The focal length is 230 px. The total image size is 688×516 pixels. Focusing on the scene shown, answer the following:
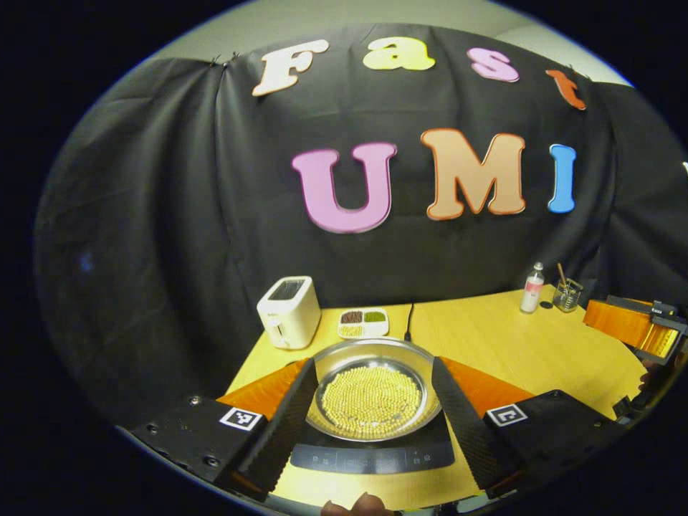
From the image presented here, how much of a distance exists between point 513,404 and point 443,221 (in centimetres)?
64.9

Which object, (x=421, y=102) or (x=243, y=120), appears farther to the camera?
(x=243, y=120)

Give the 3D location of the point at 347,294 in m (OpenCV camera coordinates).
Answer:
(0.012, 0.138, 0.762)

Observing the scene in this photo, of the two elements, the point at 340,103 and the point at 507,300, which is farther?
the point at 507,300

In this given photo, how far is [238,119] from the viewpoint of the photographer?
1.878 feet

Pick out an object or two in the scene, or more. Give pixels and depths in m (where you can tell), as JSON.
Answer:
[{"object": "steel pot", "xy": [374, 390]}, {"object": "small bottle", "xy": [531, 287], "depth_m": 0.528}, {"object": "black induction cooktop", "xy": [370, 456]}, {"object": "stick", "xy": [561, 274], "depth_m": 0.530}, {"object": "white toaster", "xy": [287, 312], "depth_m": 0.540}, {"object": "yellow table", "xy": [529, 351], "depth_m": 0.411}]

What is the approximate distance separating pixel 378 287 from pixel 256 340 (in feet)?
1.677

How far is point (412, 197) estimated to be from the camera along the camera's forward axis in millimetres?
617

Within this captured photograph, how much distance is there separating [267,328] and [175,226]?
0.434m

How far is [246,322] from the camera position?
0.746 meters

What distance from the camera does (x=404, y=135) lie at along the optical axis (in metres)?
0.553

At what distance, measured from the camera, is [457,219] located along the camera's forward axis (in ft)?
2.044

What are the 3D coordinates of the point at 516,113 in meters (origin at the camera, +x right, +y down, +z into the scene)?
(0.543, -0.558, 0.443)

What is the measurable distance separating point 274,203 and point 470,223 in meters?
0.608

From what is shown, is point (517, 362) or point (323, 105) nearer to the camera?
point (517, 362)

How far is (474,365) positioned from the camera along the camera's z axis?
0.436m

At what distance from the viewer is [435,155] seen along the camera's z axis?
55.4 centimetres

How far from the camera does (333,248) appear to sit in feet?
2.317
